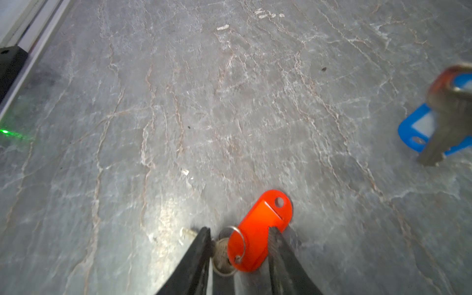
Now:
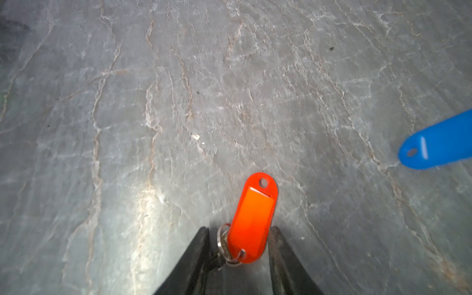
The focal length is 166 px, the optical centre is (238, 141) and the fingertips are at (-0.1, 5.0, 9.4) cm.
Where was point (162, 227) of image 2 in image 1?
[149, 267]
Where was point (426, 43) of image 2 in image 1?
[435, 50]
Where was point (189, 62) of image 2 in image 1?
[183, 98]
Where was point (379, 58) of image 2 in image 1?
[379, 73]
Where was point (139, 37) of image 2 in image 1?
[140, 79]
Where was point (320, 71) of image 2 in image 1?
[312, 94]
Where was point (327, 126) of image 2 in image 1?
[319, 153]
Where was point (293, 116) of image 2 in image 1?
[282, 145]
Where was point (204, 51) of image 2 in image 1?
[196, 85]
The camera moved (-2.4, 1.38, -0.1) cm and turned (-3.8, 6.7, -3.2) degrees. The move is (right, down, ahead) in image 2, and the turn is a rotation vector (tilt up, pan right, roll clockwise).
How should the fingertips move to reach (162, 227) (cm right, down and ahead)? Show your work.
Match in image 1: (149, 267)
Lens distortion: small
Corrected for the turn = (149, 267) rotated by (3.8, -6.7, 3.2) degrees = (120, 253)
Disparity in x = 120 − 162 = -42 px
Pixels from centre = 120 − 238 = -118 px
Depth = (focal length × move right − pixels from centre × move ahead) / disparity = (166 × (-2.4) − (-118) × (-0.1)) / (-42) = (-398.4 − 11.8) / (-42) = -410.2 / (-42) = 9.8 cm
Right of the camera ≈ -4.5 cm
Down from the camera ≈ 4.7 cm
From the fingertips = (right, down, depth) − fingertips = (-4.5, 4.7, 9.8) − (-0.1, 5.0, 9.4) = (-4.4, -0.3, 0.4) cm
Between the fingers? maybe
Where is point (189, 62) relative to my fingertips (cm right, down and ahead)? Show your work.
Match in image 1: (183, 98)
Lens distortion: small
Corrected for the turn = (183, 98) rotated by (3.8, -6.7, 3.2) degrees = (162, 80)
Disparity in x = 162 − 189 = -27 px
Pixels from centre = 162 − 238 = -76 px
Depth = (focal length × move right − pixels from centre × move ahead) / disparity = (166 × (-2.4) − (-76) × (-0.1)) / (-27) = (-398.4 − 7.6) / (-27) = -406 / (-27) = 15.0 cm
Right of the camera ≈ -4.4 cm
Down from the camera ≈ -6.7 cm
From the fingertips = (right, down, depth) − fingertips = (-4.4, -6.7, 15.0) − (-0.1, 5.0, 9.4) = (-4.3, -11.7, 5.6) cm
Between the fingers? no
